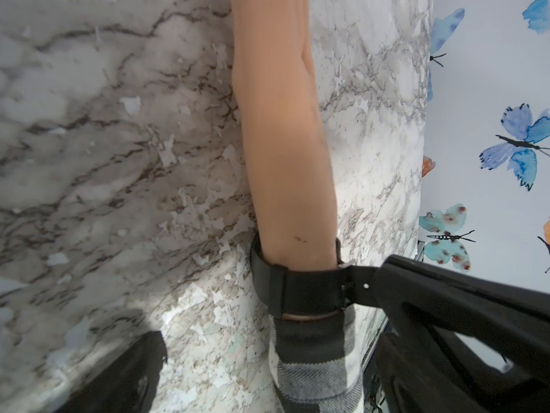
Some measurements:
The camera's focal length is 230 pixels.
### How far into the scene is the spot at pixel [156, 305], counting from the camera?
10.0 cm

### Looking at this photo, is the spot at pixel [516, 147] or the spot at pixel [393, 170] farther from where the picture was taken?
the spot at pixel [516, 147]

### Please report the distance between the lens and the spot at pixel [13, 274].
6.6 cm

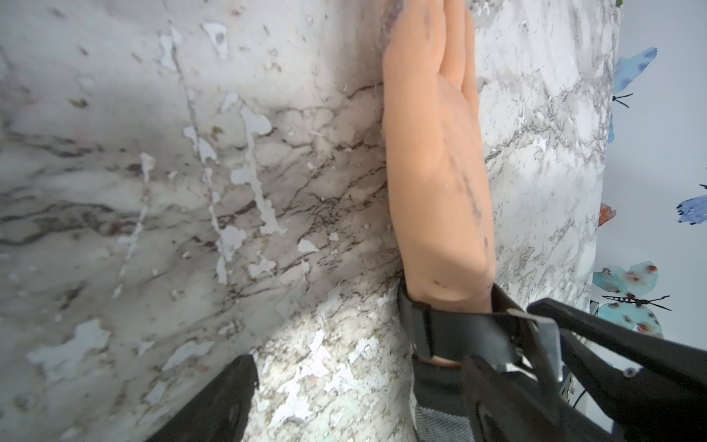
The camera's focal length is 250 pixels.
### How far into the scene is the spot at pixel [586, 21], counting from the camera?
28.6 cm

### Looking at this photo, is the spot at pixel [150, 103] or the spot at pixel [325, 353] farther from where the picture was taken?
the spot at pixel [325, 353]

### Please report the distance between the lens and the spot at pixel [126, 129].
7.0 cm

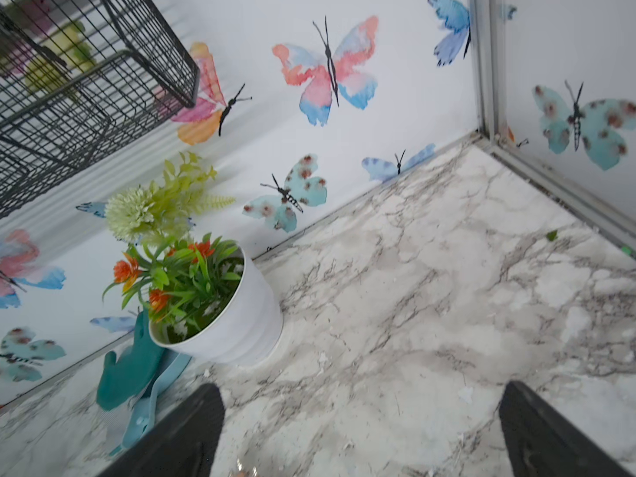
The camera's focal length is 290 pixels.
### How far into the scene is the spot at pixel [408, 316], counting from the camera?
34.3 cm

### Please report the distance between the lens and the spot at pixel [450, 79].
44.6 cm

